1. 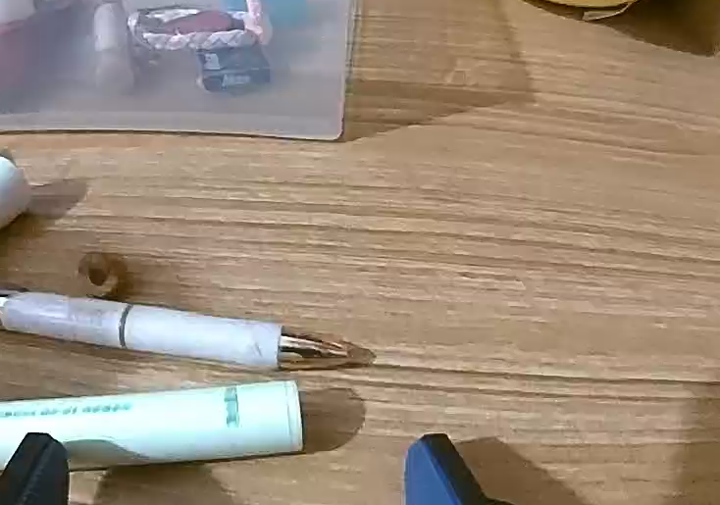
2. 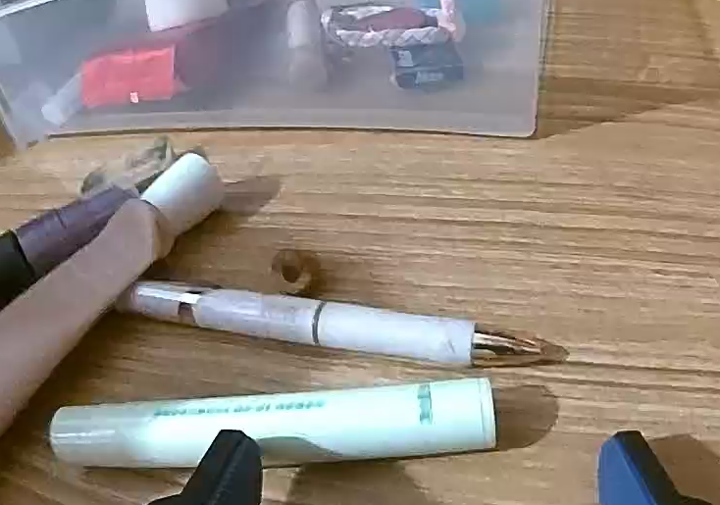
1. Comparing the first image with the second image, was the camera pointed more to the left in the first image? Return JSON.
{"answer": "no"}
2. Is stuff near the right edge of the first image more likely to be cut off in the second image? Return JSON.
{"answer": "yes"}
